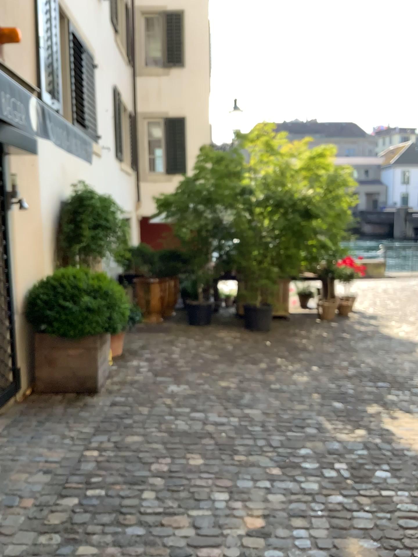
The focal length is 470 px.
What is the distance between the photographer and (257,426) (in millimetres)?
3609

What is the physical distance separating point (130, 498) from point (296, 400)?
2.06 meters

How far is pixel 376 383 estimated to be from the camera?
480cm

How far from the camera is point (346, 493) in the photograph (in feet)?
8.77

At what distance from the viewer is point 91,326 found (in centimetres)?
423

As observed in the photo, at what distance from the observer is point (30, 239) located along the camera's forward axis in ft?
14.1

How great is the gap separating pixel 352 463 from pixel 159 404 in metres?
1.68

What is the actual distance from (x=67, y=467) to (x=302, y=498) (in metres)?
1.40

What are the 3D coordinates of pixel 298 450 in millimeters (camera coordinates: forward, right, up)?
(3209, 603, -1184)

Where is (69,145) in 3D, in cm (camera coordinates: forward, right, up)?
(315, -94, 88)

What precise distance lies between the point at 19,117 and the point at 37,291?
2251mm

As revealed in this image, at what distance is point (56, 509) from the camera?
2430 millimetres

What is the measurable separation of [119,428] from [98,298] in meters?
1.30

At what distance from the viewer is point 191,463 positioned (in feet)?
9.76

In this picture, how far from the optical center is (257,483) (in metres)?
2.76

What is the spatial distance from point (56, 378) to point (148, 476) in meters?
1.85

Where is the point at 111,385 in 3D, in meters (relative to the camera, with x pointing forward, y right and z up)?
(4.53, -0.95, -1.04)

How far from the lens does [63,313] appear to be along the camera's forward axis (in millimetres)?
4191
